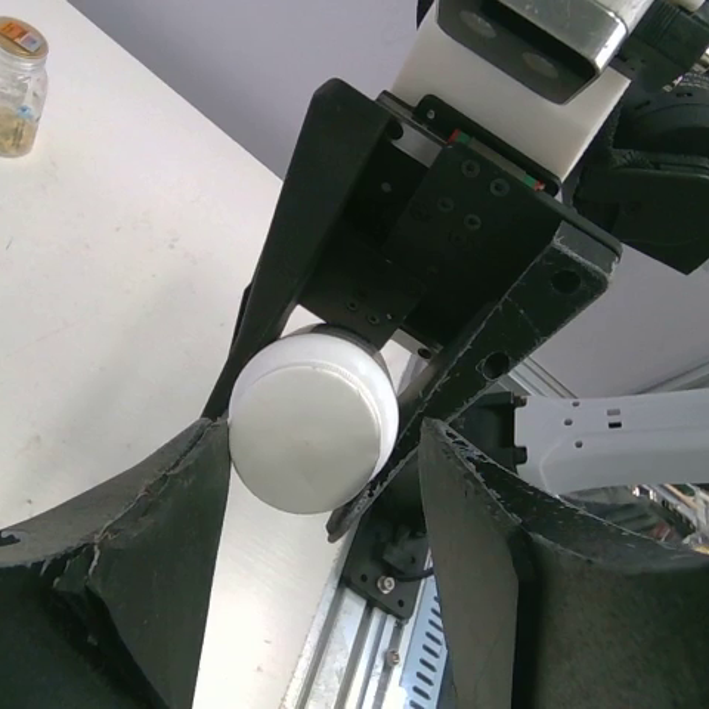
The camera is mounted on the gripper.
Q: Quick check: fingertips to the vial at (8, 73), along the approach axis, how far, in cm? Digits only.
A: 34
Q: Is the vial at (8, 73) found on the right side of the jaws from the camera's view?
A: no
